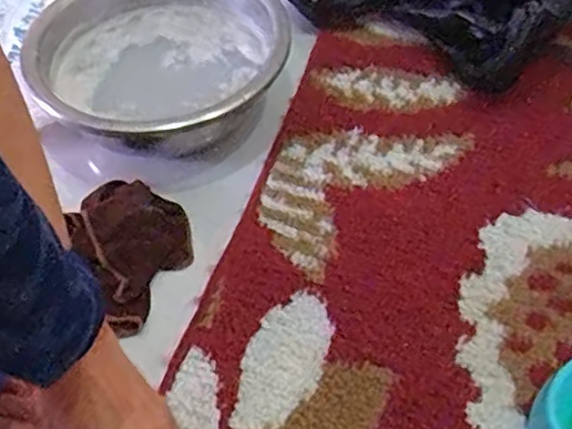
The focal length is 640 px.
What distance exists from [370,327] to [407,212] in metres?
0.137

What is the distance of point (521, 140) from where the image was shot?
69.9 centimetres

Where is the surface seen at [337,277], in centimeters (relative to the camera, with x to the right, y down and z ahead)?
(4.6, 5.8, 60.5)

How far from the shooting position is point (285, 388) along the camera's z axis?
1.772 ft

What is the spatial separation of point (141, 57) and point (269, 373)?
1.328 ft

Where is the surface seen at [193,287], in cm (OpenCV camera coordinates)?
(-8.8, 6.8, 60.1)

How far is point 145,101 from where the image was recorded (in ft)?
2.254

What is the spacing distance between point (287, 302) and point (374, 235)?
0.112 m

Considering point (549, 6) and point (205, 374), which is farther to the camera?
point (549, 6)

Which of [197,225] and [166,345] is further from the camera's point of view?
[197,225]

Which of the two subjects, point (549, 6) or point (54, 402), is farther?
point (549, 6)

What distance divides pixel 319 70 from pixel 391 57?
0.316 ft

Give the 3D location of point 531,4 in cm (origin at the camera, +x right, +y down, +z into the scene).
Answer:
(25.2, -21.8, 67.4)

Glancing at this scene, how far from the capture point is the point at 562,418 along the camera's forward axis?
491 mm

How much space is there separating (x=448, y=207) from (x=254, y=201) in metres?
0.194

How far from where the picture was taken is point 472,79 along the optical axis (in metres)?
0.749

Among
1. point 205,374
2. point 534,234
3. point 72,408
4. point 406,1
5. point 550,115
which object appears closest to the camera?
point 72,408

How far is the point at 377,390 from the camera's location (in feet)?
1.770

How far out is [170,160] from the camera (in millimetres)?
683

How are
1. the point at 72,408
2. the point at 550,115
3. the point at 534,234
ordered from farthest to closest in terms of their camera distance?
the point at 550,115 > the point at 534,234 > the point at 72,408

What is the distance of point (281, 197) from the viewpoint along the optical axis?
0.660m

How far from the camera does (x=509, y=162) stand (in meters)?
0.682

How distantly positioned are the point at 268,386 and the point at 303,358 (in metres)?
0.038
